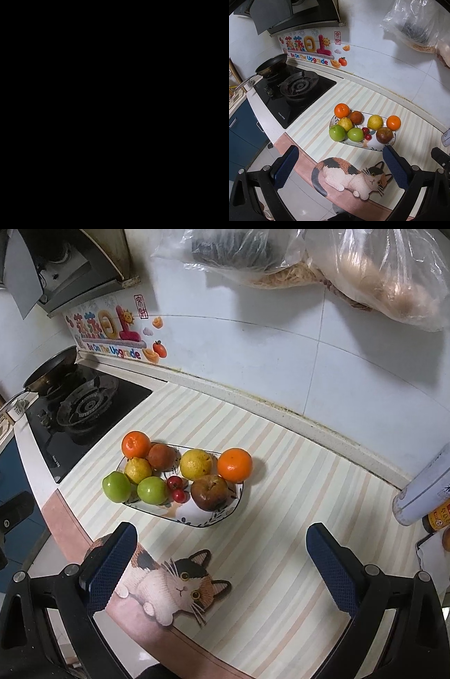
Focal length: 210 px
The distance between the lens and the gas stove near (84,409) is 594 mm.
The patterned oval plate near (194,523) lies at roughly 355 mm from the camera.
The estimated depth of the surface at (154,628) from the camera is 262 mm.
A straight line from the gas stove near (84,409) to the patterned oval plate near (194,523) would be 555 mm long.
The range from the camera to the surface at (390,494) is 369 mm.
